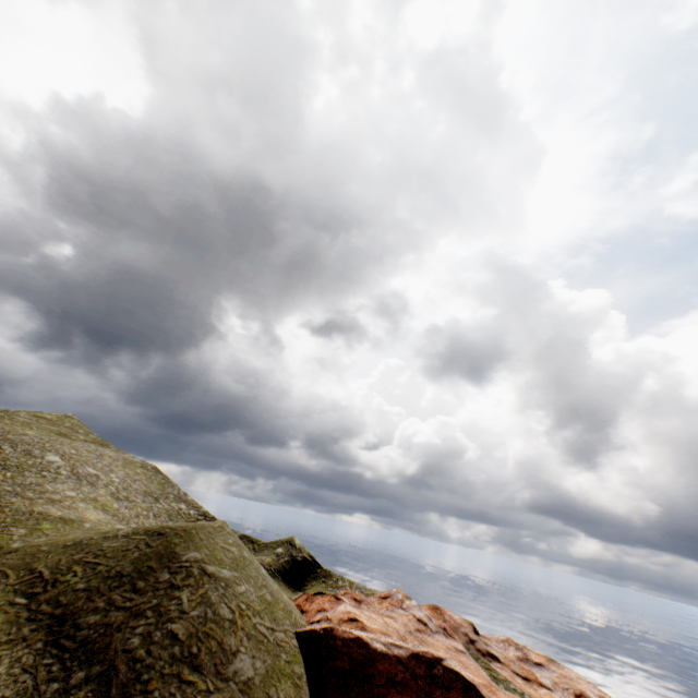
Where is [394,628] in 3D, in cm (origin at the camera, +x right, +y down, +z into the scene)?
(361, 2229, 2781)

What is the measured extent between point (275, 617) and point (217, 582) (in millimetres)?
4718

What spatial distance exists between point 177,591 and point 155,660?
370 cm

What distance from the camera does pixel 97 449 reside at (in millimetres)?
57062

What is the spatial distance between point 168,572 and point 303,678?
10123 millimetres

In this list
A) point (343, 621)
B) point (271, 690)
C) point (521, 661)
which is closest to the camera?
point (271, 690)

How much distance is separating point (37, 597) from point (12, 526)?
1187cm

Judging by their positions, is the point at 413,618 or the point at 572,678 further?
the point at 572,678

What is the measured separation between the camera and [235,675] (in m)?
17.6

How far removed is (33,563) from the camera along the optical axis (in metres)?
21.3

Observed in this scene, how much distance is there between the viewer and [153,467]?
59.0 meters

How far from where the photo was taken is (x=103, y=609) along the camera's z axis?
1811cm

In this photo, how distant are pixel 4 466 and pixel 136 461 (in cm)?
2361

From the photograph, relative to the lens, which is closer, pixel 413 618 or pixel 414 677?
pixel 414 677

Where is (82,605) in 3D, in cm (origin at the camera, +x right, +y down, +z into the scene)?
(-1387, 1336, 1816)

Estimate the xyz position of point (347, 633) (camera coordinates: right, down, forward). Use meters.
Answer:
(-0.11, 18.53, 22.77)

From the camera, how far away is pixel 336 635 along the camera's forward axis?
22.6 m

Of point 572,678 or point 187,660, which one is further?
point 572,678

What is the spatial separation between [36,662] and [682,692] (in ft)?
409

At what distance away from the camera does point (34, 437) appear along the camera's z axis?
1757 inches

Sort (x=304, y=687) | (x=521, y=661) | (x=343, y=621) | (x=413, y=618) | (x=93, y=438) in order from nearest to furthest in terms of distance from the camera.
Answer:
1. (x=304, y=687)
2. (x=343, y=621)
3. (x=413, y=618)
4. (x=521, y=661)
5. (x=93, y=438)

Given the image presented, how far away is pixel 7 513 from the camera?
28125mm

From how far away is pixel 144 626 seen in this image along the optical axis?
57.8 ft
